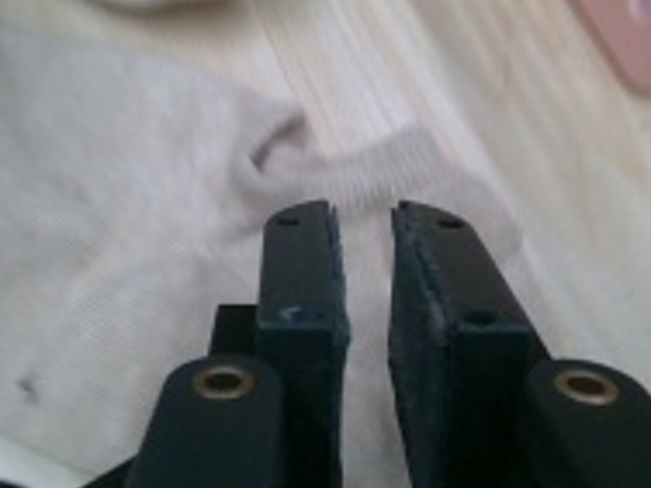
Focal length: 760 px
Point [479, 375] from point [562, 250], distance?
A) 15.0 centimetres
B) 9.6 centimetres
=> B)
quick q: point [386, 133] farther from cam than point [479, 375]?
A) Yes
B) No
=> A)
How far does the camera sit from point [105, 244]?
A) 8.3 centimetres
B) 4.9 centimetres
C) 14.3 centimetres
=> C)
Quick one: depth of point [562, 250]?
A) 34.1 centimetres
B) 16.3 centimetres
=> B)
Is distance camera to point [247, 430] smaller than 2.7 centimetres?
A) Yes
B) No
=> B)
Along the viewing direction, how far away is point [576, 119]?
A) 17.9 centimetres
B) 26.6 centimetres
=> A)
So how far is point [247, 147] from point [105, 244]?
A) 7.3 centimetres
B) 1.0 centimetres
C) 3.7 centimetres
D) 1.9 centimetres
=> C)
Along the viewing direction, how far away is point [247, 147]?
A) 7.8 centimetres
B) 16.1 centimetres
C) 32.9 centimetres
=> B)
